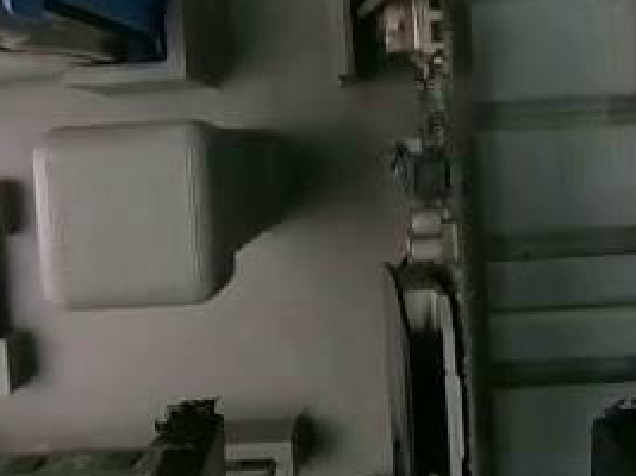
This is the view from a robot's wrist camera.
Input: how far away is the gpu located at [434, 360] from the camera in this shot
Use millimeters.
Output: approximately 211 millimeters
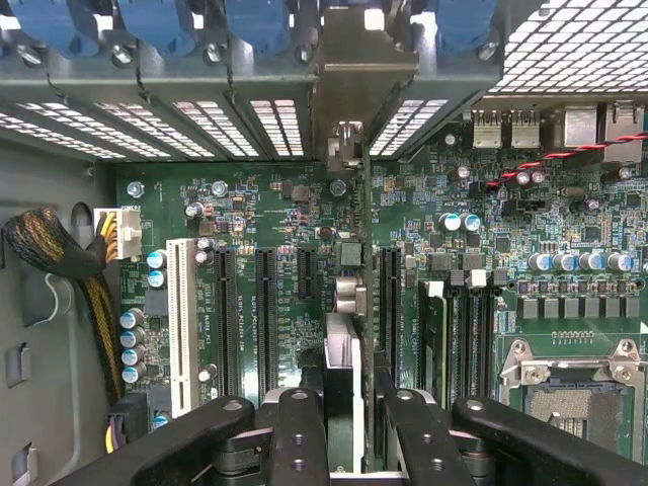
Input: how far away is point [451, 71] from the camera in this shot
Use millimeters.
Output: approximately 90 millimeters
